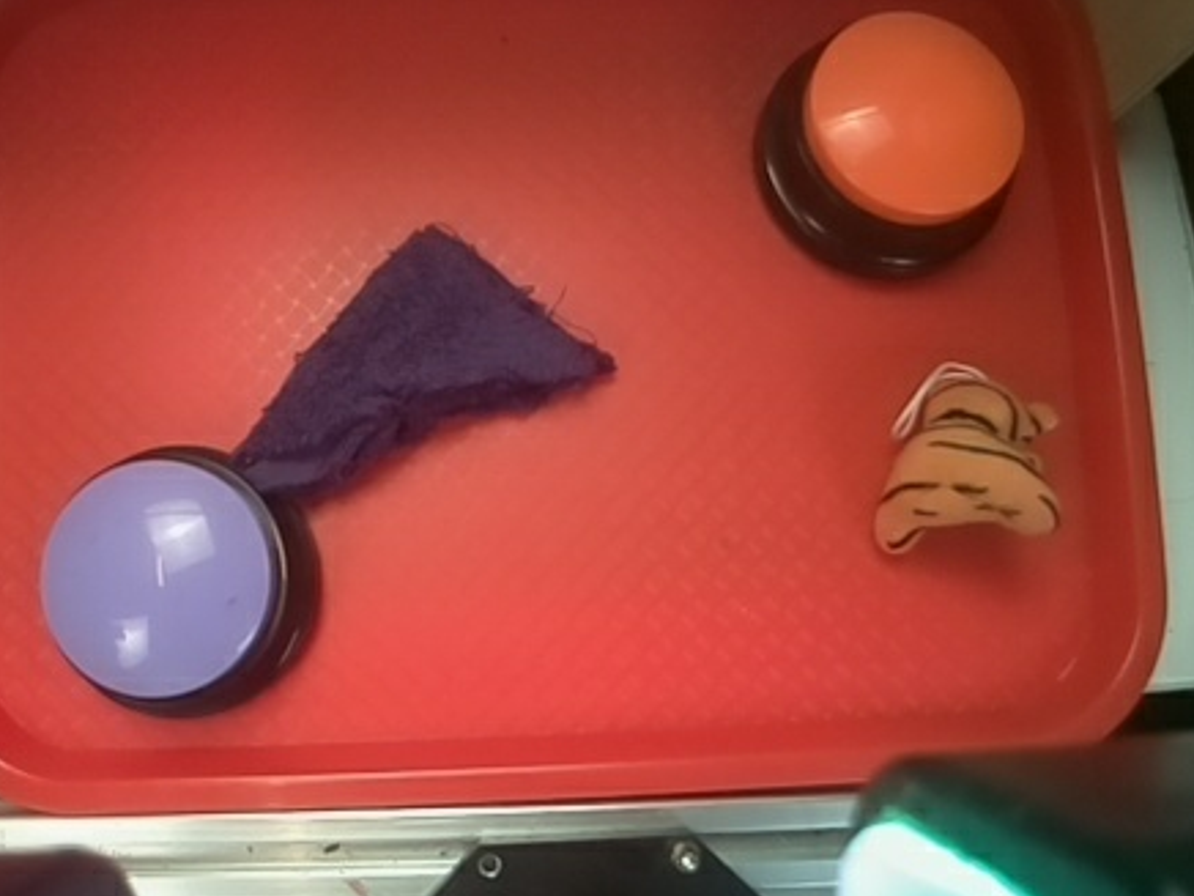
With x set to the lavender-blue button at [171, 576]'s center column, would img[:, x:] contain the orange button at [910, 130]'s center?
yes

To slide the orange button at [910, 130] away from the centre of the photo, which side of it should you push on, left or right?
left

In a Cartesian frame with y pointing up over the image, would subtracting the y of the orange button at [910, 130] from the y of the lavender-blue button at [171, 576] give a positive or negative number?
negative

